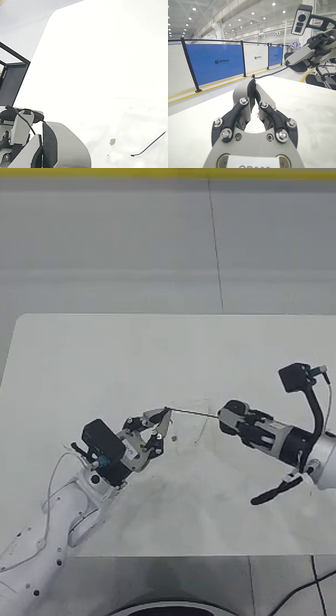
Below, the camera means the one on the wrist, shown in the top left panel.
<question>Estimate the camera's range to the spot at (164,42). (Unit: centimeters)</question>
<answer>37.0 centimeters</answer>
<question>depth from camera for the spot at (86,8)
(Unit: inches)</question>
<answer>23.8 inches</answer>
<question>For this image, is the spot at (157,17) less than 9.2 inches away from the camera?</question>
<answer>Nope</answer>
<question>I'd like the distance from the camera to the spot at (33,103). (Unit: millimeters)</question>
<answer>535 millimeters</answer>
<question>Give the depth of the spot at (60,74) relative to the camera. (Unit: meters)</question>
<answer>0.521 meters</answer>
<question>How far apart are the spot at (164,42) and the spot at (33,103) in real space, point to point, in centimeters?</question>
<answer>37.3 centimeters</answer>
